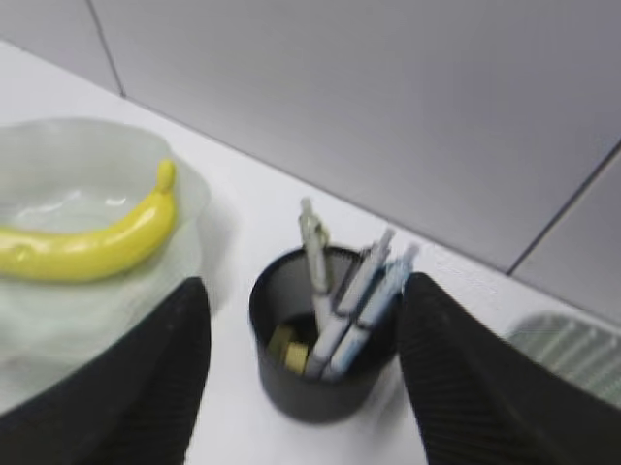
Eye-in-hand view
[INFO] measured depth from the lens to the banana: 31 cm
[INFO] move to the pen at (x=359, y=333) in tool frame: 3 cm right, 9 cm down, 10 cm forward
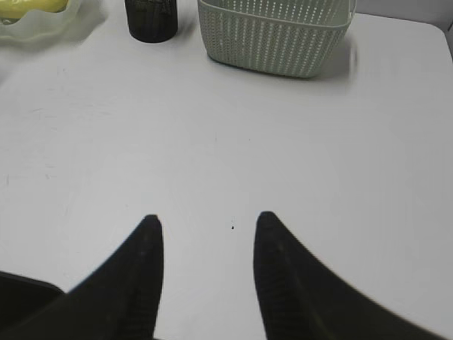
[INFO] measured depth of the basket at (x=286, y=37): 45 cm
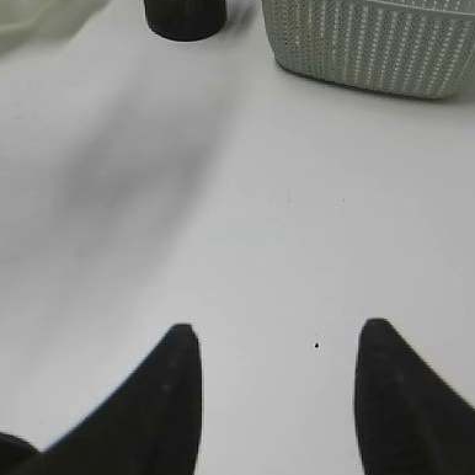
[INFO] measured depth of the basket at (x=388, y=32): 46 cm
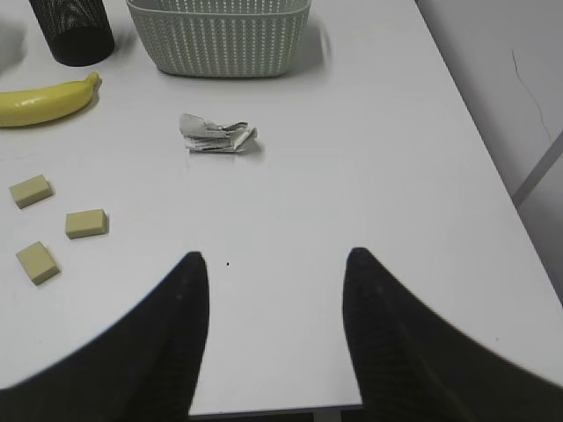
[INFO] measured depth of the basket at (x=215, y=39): 46 cm
